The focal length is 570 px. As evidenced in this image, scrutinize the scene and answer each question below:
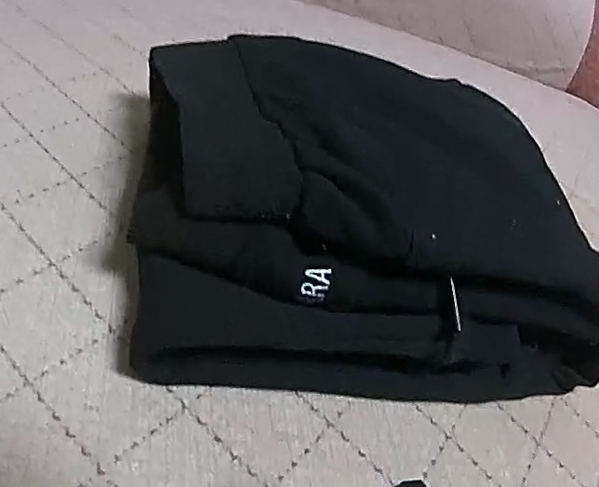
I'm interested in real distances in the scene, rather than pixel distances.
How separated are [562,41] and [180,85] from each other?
0.605 m

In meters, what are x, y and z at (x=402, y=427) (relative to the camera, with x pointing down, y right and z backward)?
(0.061, 0.037, -0.187)

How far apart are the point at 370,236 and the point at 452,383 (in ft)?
0.228

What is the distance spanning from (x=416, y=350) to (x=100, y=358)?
9.9cm

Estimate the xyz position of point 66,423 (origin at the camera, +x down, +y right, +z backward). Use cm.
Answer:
(4.9, -6.4, -14.4)

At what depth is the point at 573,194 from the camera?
402mm

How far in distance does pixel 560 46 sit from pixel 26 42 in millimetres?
611

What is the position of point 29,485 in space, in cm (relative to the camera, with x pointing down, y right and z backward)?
(6.1, -6.8, -12.6)

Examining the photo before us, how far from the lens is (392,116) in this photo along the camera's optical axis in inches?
9.57

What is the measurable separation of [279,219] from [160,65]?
0.097 meters

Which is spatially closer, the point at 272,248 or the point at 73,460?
the point at 73,460

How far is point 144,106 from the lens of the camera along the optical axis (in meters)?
0.283

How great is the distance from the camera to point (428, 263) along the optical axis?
0.173 m

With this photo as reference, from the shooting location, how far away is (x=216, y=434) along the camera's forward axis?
6.28 inches

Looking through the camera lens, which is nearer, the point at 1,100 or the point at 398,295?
the point at 398,295

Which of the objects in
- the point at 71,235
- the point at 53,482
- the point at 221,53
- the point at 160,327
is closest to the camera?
the point at 53,482

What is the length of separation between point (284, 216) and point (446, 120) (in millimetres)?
113

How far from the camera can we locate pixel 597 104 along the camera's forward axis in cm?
70.6

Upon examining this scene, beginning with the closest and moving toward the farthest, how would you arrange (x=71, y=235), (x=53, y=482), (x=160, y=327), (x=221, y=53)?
(x=53, y=482), (x=160, y=327), (x=71, y=235), (x=221, y=53)

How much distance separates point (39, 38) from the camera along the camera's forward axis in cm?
31.2

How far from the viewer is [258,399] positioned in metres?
0.174

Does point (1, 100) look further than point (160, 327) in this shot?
Yes

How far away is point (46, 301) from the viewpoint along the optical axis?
0.173 meters
